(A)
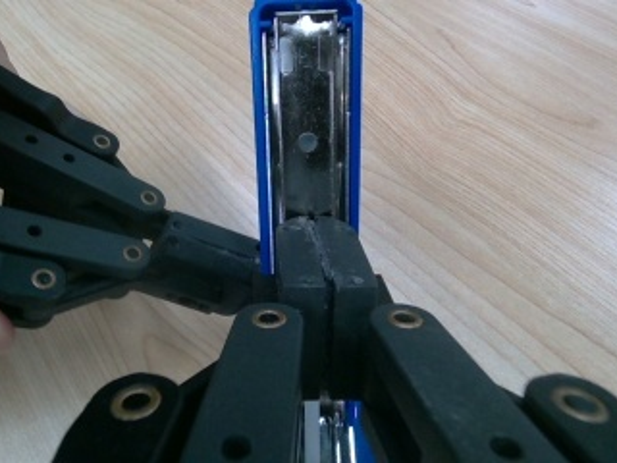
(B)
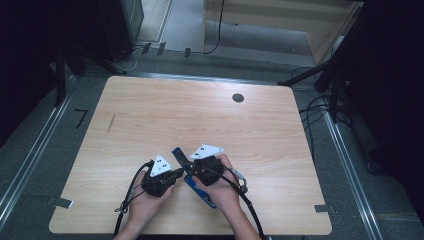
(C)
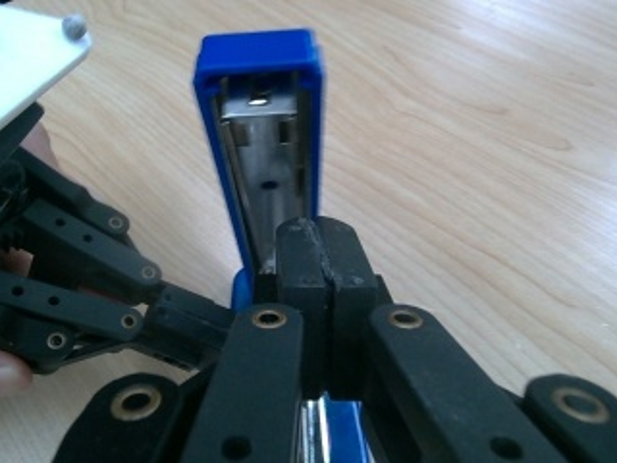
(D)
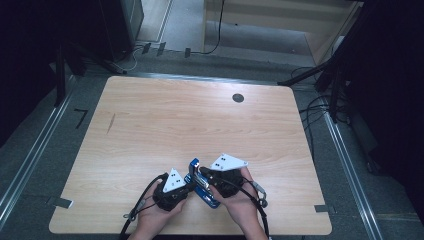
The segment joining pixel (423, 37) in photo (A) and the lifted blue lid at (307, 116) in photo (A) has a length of 7.5 in.
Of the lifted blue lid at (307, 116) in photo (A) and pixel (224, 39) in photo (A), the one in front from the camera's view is the lifted blue lid at (307, 116) in photo (A).
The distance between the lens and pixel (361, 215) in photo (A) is 7.4 in.
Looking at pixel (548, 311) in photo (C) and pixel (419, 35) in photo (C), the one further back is pixel (419, 35) in photo (C).
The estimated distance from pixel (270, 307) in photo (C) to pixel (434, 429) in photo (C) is 1.3 in.
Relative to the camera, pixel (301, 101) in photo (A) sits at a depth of 3.5 in.
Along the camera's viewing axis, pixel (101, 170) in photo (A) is 4.5 in out.
